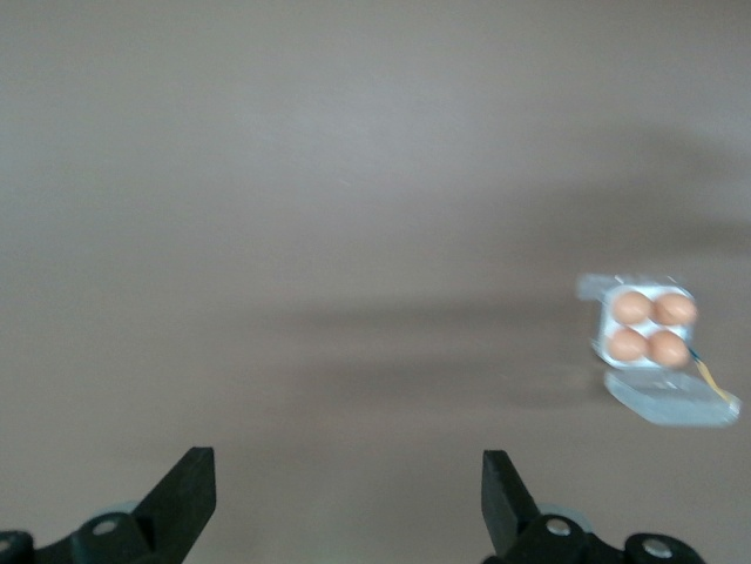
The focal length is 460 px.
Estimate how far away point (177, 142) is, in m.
0.513
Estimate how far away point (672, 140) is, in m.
0.523
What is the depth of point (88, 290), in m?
0.545
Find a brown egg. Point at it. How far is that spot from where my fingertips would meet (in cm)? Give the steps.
Where the fingertips would meet: at (350, 459), depth ≈ 16.4 cm
Brown egg: at (669, 351), depth ≈ 53.1 cm
Ahead = object depth - fingertip depth = 53.1 - 16.4 = 36.7 cm
Right of the fingertips ≈ 35.2 cm
Down from the fingertips ≈ 1.4 cm
Straight-line distance = sqrt(ahead^2 + right^2 + down^2) = sqrt(36.7^2 + 35.2^2 + 1.4^2) = 50.9 cm
